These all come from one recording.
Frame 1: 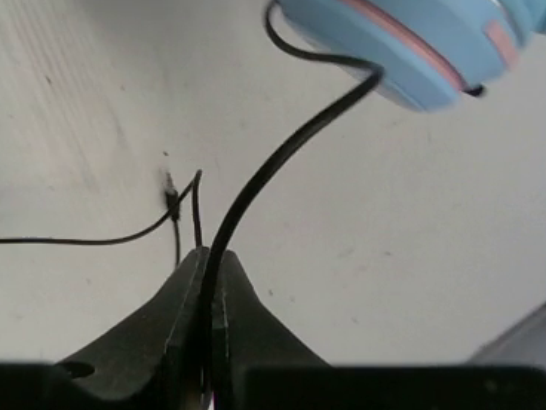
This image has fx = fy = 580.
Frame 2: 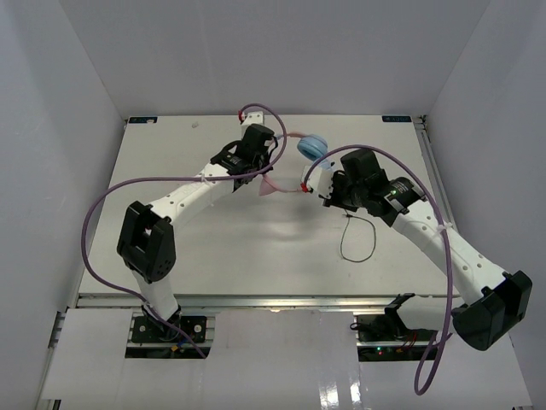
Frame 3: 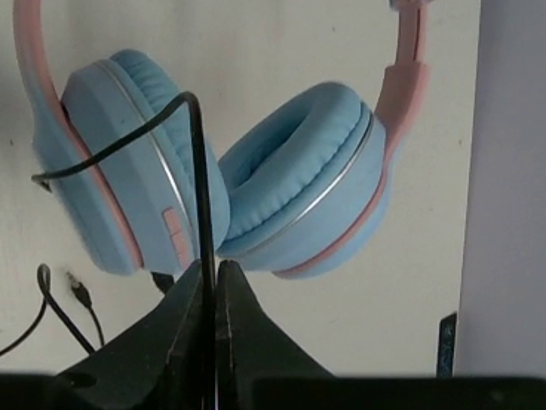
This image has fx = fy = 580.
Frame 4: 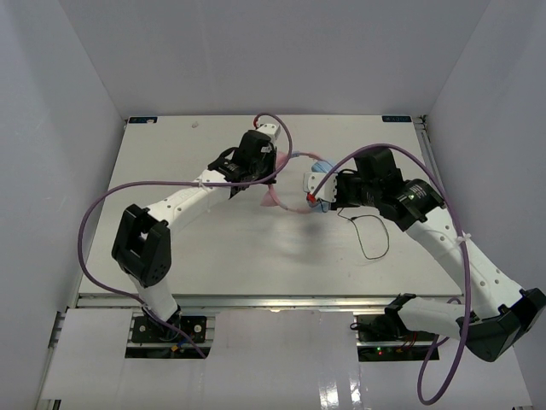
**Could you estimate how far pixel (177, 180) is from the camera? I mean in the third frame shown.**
It's 20.0 cm away.

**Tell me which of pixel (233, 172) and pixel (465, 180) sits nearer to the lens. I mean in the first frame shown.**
Pretty sure it's pixel (233, 172).

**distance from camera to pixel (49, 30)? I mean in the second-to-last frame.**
I'd estimate 34.1 cm.

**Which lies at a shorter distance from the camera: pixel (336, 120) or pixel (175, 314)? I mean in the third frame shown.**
Pixel (175, 314) is in front.

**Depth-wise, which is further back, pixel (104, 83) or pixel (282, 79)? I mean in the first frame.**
Pixel (282, 79) is further.

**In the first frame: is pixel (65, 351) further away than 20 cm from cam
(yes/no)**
Yes

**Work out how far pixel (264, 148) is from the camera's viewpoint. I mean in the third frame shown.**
Roughly 25.1 cm.

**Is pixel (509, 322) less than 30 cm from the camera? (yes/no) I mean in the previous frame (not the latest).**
No

